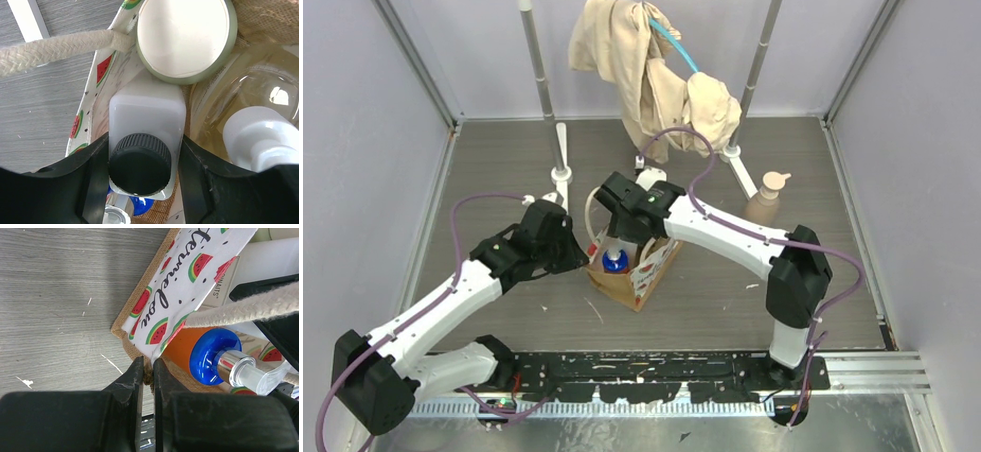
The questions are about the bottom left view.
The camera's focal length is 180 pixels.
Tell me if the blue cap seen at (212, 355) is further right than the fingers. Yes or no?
yes
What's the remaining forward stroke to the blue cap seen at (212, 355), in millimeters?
7 mm
